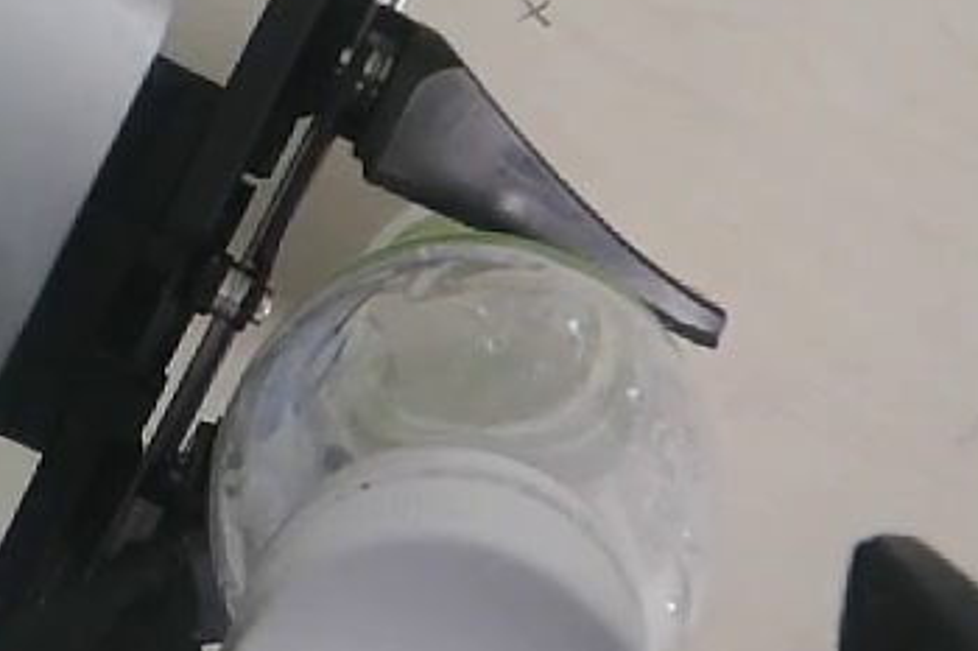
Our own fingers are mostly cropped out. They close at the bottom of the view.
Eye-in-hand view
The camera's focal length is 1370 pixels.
> which direction should the robot hand go, and how much, to face the bottle located at (462, 479) straight on
Answer in cm. No need to be exact.
left by 1, up by 1
> Along the gripper's axis, how far is the bottle located at (462, 479) ahead of the jaws (cm)? No need to be exact. Just the number.
1
